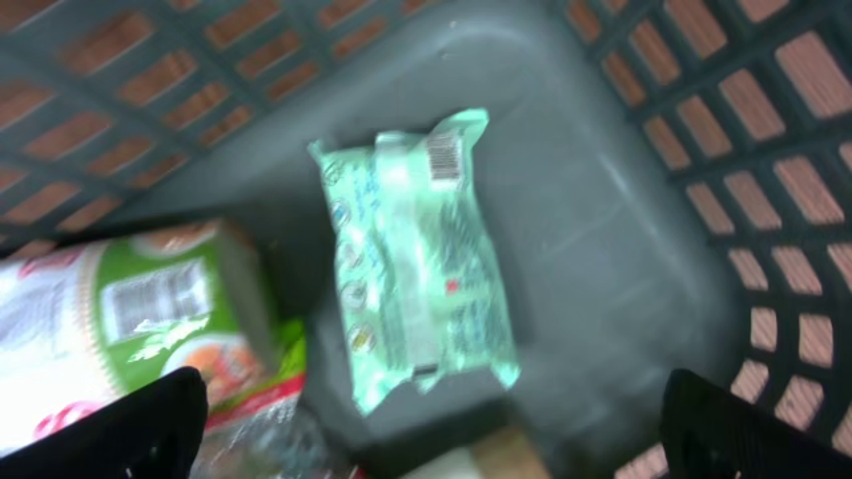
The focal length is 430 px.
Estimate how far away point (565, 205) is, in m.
0.220
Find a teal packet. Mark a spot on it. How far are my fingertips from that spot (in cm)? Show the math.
Where the fingertips would meet: at (423, 393), depth ≈ 9.5 cm
Teal packet: at (427, 327), depth ≈ 18.5 cm
Forward = object depth - fingertip depth = 18.5 - 9.5 = 9.0 cm
Right of the fingertips ≈ 0.1 cm
Down from the fingertips ≈ 0.3 cm
Distance = √(forward² + right² + down²) = √(9.0² + 0.1² + 0.3²) = 9.0 cm
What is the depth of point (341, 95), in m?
0.215
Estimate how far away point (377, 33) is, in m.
0.197
